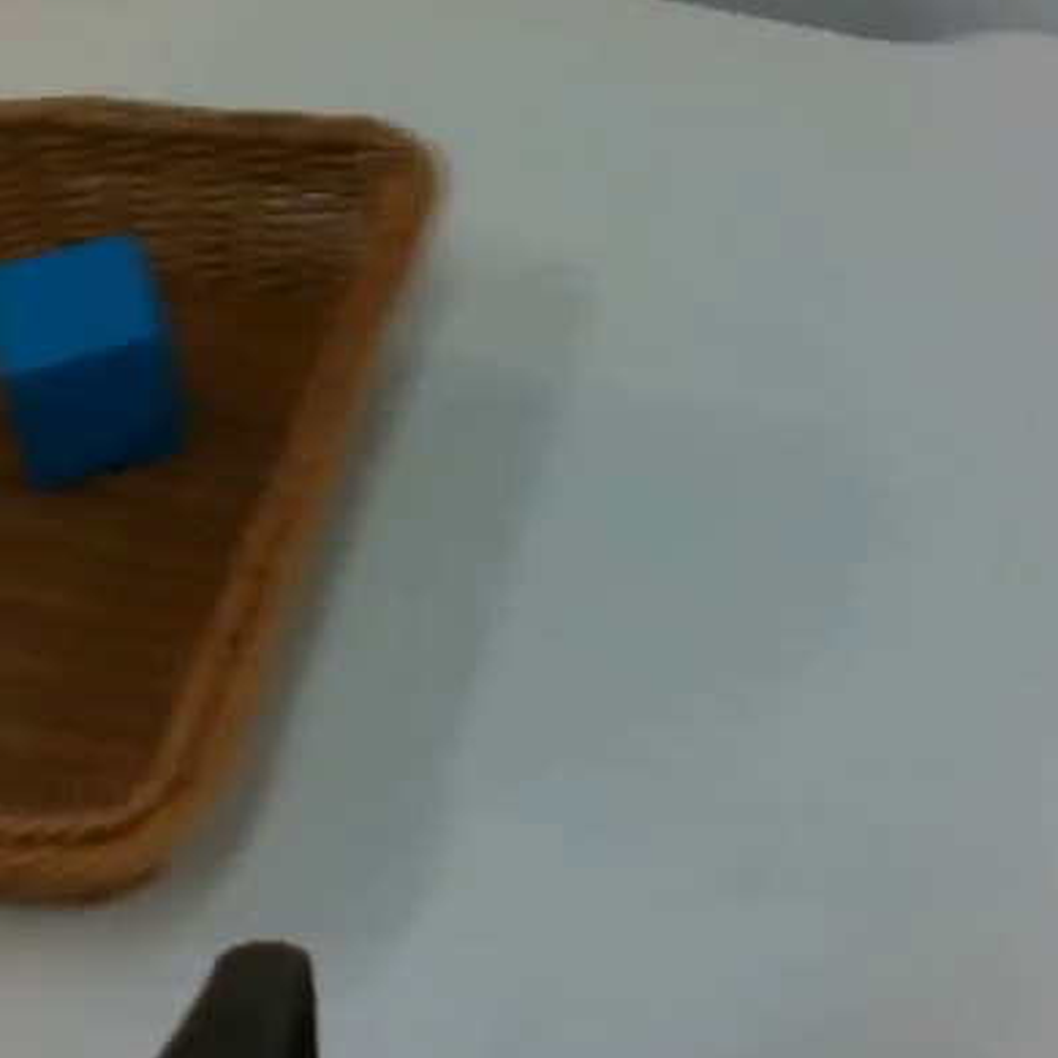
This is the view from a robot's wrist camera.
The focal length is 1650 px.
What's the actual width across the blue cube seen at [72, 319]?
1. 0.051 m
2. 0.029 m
1
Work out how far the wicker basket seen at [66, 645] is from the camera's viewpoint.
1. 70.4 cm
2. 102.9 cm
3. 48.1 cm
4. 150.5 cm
3
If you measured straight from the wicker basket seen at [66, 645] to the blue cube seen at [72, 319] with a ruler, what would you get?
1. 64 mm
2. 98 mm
2
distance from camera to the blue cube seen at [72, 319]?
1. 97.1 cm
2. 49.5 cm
2
